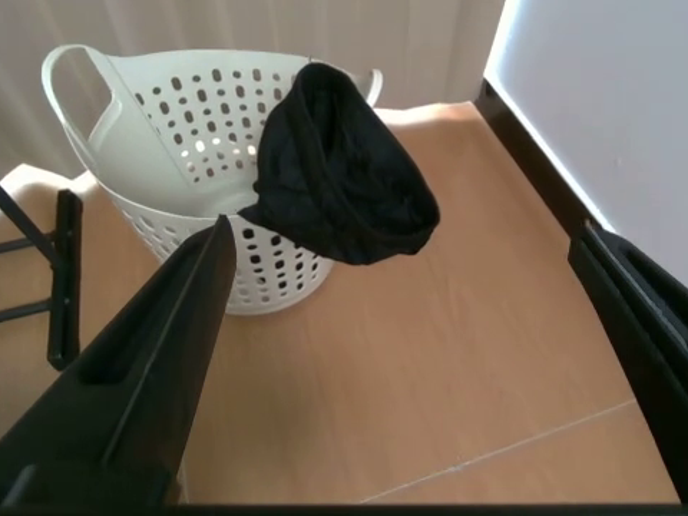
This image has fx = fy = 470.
In camera coordinates, the point at (528, 416) has a depth of 754 mm.
Looking at the point at (23, 294) and the point at (294, 227), the camera sits closer to the point at (294, 227).
The distance between the lens and the point at (562, 440) is 730 mm.
